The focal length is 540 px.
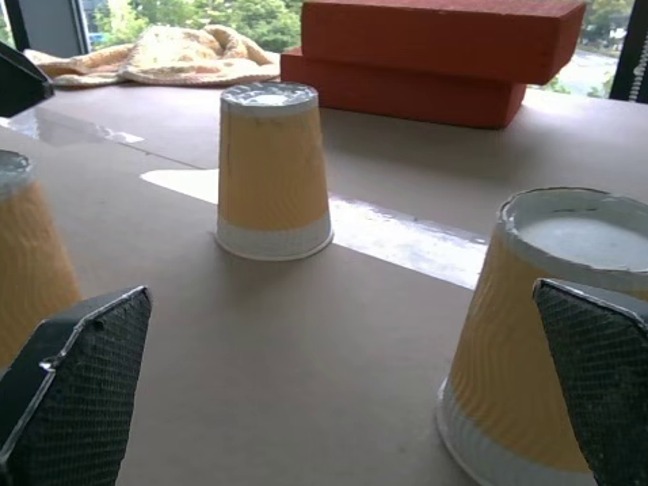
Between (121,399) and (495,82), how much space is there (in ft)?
1.43

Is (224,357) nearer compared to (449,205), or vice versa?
(224,357)

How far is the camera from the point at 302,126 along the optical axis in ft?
0.89

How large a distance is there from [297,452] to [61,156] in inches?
14.15

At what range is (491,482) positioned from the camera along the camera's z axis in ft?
0.59

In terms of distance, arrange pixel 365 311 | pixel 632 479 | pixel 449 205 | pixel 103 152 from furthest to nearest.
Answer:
pixel 103 152
pixel 449 205
pixel 365 311
pixel 632 479

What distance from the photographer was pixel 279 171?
27.7 centimetres

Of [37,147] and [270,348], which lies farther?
[37,147]

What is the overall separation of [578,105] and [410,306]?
0.40m

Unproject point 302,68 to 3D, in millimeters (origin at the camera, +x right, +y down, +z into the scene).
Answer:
(-21, -174, 530)

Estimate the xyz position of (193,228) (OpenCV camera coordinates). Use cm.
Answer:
(-8.3, -0.9, 33.1)

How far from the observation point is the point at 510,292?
0.528ft

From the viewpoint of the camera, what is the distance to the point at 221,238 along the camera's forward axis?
0.31 metres

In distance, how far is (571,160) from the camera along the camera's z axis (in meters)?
0.43

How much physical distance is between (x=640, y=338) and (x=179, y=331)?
20.5cm

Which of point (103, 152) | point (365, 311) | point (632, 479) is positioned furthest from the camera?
point (103, 152)

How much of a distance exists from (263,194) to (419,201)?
0.12 metres

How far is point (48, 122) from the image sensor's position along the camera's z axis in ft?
1.70

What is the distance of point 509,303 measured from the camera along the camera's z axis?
163 mm

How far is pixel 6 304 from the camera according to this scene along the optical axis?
0.19m

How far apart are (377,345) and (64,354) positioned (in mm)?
184

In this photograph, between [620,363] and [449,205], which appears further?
[449,205]

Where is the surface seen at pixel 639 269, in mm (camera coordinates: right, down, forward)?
(85, 7, 147)
